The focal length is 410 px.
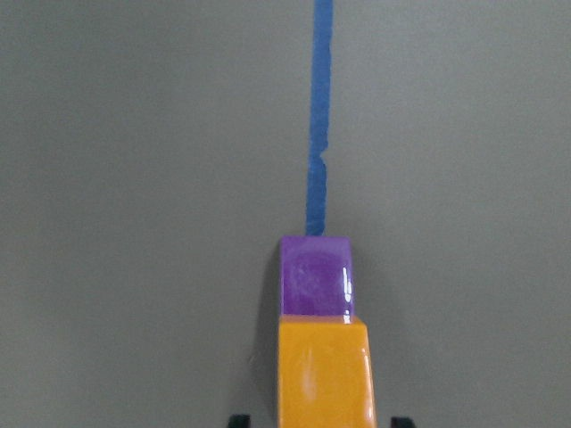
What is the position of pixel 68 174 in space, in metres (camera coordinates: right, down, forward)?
(-0.109, -0.019, 0.206)

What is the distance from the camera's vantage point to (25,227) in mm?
204

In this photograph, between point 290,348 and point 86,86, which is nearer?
point 290,348

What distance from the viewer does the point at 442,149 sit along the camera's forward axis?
0.691 ft

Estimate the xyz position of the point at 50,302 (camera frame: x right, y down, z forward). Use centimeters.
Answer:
(-11.5, 4.4, 20.1)

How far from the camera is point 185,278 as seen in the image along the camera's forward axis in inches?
8.00

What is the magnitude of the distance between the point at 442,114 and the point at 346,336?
13.0 cm

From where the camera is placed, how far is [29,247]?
0.666 feet

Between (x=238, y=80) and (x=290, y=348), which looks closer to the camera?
(x=290, y=348)

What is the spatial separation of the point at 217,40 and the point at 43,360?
181 mm

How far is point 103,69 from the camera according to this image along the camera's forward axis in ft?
0.691

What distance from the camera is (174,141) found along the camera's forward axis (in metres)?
0.208

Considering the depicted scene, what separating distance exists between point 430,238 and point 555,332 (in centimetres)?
7.7

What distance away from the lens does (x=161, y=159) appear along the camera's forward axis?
208mm

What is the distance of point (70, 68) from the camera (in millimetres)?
210

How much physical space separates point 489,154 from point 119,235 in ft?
0.626

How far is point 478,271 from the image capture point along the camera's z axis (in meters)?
0.206

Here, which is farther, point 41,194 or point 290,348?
point 41,194

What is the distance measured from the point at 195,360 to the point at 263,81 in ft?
0.470

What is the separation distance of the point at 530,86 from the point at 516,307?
114 millimetres

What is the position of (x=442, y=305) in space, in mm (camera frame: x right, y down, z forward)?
(77, 46, 204)
